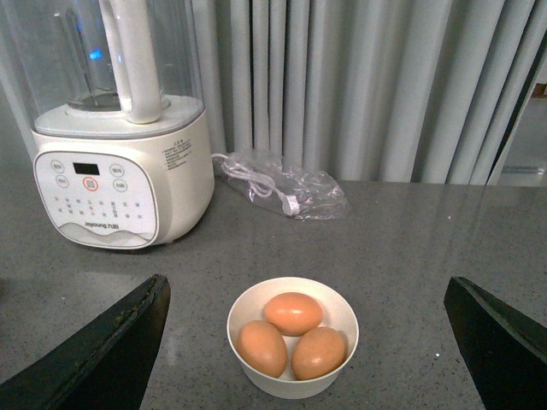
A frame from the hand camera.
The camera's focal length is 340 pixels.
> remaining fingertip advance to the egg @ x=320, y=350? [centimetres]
11.1 cm
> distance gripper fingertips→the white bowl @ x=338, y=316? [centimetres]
25.2 cm
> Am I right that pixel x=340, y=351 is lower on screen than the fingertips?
yes
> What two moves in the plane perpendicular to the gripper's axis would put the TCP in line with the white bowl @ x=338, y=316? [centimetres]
5.5 cm to the right, 18.7 cm down
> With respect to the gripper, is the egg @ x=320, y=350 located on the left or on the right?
right
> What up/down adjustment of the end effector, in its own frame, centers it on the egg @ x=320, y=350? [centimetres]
17.5 cm down
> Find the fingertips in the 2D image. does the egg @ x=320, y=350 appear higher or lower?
lower
